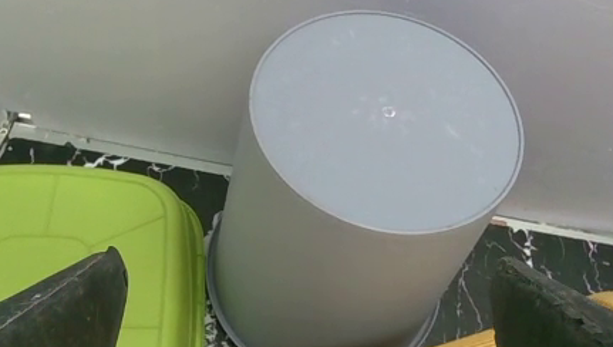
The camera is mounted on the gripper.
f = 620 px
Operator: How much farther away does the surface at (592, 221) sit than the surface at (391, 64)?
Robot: 272 mm.
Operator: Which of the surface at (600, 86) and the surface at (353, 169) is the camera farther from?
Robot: The surface at (600, 86).
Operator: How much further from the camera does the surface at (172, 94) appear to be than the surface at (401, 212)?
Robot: 256 mm.
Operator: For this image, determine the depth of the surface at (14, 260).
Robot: 526 mm.
